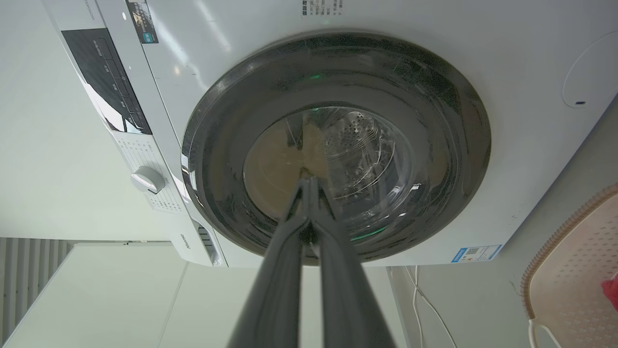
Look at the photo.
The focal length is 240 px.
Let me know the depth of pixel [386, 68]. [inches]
It's roughly 11.3 in from the lens.

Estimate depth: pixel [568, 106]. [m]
Somewhere near 0.357 m.

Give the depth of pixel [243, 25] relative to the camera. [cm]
Looks like 28.2 cm.

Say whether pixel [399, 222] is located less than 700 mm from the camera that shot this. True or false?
True

